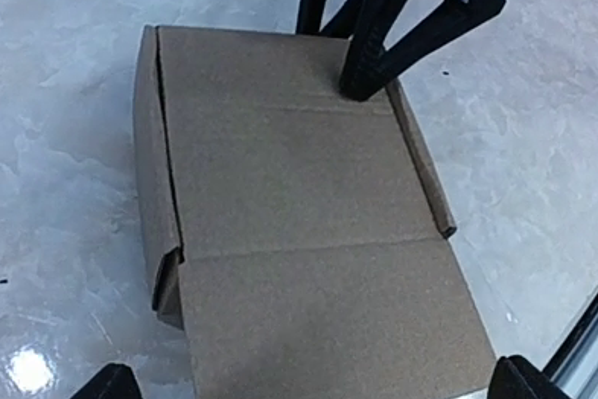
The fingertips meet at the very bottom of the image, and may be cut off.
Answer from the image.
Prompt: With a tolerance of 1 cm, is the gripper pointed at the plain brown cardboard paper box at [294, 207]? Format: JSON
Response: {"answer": false}

